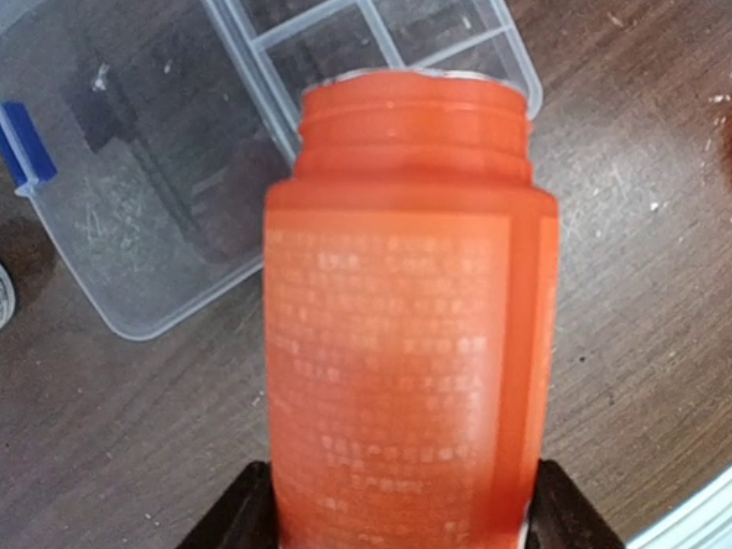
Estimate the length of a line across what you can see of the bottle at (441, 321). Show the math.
Real size ≈ 4.5 cm
Endpoints: (265, 321), (552, 321)
Apparent size = 552 - 265 = 287 px
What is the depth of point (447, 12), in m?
0.132
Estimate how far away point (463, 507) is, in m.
0.067
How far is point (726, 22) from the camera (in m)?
0.143
